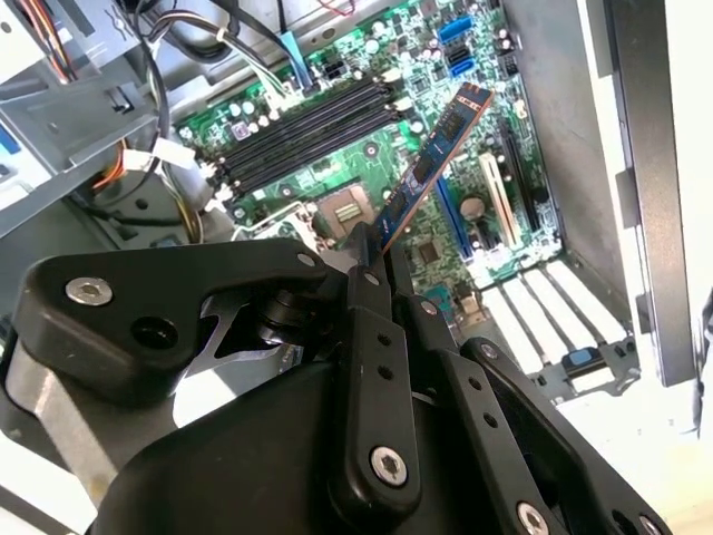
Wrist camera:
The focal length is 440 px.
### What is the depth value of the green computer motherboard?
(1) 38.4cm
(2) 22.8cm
1

